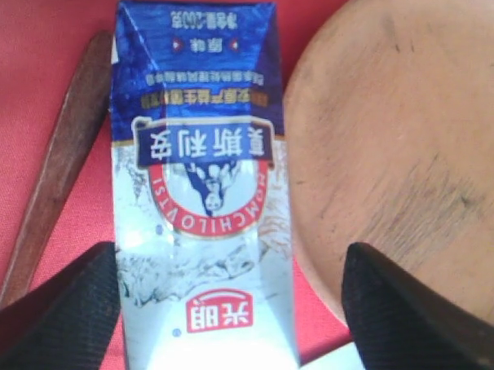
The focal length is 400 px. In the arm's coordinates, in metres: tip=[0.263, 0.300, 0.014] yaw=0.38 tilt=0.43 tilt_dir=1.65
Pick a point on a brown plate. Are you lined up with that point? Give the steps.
Brown plate: pixel (390, 99)
Spot straight below the gripper: (236, 272)
Error right in the image ≈ 0.065 m
Error up in the image ≈ 0.060 m
Image right, in the arm's axes = (cos(yaw), sin(yaw)) = (cos(0.38), sin(0.38)) = (0.929, 0.371)
Image up, in the arm's axes = (-sin(yaw), cos(yaw)) = (-0.371, 0.929)
Move = error right × image right + error up × image up = 0.065 × (0.929, 0.371) + 0.060 × (-0.371, 0.929) = (0.038, 0.080) m
New position = tip + move = (0.263, 0.300) + (0.038, 0.080) = (0.301, 0.380) m
Length of the move = √(0.038² + 0.080²) = 0.089 m
Lined up (within 0.02 m)? 0.089 ≥ 0.02, so no
